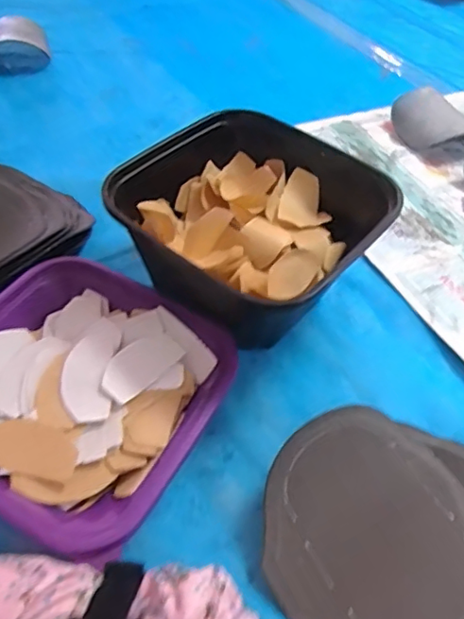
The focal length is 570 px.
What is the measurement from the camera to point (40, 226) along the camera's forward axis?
498 millimetres

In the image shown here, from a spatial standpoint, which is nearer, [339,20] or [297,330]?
[297,330]

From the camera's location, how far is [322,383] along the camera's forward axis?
0.436 meters

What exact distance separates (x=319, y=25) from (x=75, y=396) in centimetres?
76.2

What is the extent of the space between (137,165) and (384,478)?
28.9 centimetres

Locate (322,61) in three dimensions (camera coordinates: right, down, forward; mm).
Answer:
(132, -361, 816)

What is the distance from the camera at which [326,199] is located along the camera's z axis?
49.1cm

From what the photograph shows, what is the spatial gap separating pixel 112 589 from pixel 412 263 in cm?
37.9

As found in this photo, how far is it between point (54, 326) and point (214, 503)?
17.8cm

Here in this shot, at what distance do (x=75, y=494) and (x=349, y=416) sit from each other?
0.597ft

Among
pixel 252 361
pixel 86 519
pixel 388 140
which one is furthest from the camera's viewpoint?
pixel 388 140

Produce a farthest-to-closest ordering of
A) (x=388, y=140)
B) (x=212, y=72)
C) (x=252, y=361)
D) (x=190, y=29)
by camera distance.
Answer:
(x=190, y=29) → (x=212, y=72) → (x=388, y=140) → (x=252, y=361)

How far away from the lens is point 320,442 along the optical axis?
368 mm

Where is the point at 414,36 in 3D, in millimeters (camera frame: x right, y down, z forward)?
(283, -425, 875)

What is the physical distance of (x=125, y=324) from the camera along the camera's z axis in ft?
1.423

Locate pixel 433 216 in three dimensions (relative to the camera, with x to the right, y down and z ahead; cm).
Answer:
(20.4, -9.5, 58.1)

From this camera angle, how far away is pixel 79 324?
42.9cm

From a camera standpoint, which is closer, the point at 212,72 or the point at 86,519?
the point at 86,519

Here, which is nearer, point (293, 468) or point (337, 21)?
point (293, 468)

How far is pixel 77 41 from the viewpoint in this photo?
839 millimetres

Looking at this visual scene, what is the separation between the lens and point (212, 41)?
0.841 meters

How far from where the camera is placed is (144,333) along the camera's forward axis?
422 millimetres

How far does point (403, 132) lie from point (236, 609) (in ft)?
1.824
